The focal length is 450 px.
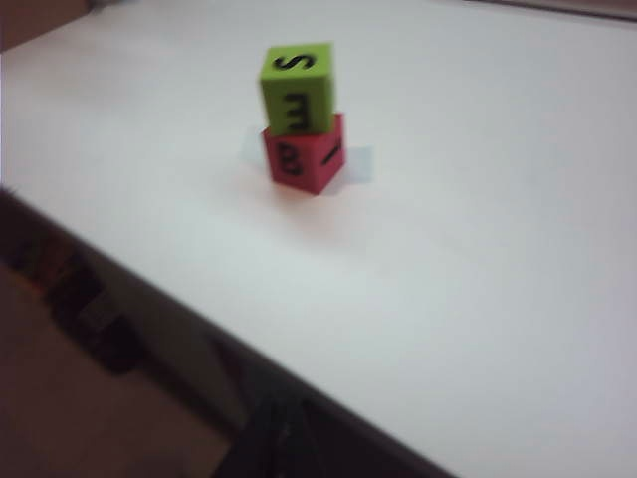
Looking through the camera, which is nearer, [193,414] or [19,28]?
[19,28]

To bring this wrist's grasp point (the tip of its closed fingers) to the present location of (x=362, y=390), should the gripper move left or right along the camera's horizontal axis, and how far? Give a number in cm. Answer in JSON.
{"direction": "right", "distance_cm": 3.1}

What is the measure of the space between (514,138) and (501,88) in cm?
8.6

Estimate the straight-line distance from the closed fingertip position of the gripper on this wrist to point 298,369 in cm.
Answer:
18.3

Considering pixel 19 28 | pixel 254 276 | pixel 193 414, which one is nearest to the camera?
pixel 254 276

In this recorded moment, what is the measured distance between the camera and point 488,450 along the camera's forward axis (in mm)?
233

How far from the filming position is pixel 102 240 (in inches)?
14.61

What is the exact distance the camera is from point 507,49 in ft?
1.68

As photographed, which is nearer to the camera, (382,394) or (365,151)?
(382,394)

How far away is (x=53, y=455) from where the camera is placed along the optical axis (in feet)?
3.63

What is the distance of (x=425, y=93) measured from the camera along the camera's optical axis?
470 millimetres

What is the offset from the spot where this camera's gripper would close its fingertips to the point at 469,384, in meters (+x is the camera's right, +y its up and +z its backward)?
(0.091, -0.046, -0.161)

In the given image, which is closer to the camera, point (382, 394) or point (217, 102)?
point (382, 394)

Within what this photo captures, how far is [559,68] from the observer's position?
474 millimetres

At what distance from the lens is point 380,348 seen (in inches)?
10.97

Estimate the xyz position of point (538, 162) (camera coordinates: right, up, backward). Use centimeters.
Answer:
(17.8, 6.2, -37.8)

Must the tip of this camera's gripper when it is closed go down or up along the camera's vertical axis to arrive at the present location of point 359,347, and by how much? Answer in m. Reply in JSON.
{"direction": "down", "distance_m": 0.031}

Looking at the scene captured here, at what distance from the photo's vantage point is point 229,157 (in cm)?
43.2

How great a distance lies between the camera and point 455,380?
0.851 ft

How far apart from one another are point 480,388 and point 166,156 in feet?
1.14

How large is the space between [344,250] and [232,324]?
9.7 cm

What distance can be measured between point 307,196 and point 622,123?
28.6cm

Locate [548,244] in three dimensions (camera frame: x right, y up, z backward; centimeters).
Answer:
(15.8, -0.5, -31.9)

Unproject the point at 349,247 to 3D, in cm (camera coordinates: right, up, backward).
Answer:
(1.9, -0.7, -33.7)

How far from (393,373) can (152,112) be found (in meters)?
0.40

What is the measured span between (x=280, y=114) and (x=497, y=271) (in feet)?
0.64

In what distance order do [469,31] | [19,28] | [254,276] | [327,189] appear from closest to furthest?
[254,276] < [327,189] < [469,31] < [19,28]
